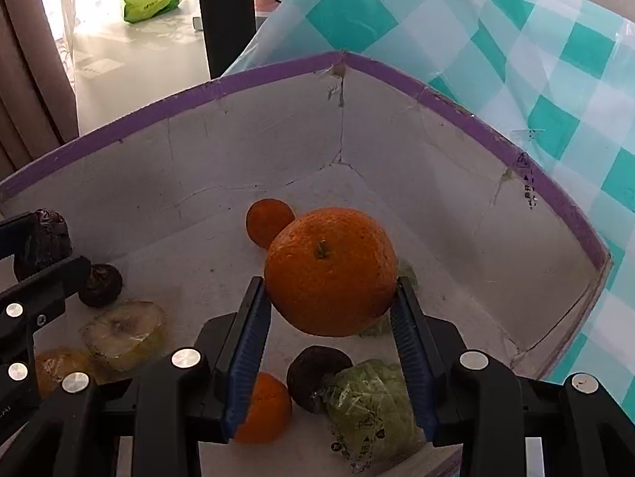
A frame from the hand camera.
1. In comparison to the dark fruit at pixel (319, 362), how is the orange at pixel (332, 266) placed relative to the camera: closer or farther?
closer
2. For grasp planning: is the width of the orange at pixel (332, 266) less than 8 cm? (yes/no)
yes
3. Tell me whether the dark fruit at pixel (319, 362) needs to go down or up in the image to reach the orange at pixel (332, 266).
up
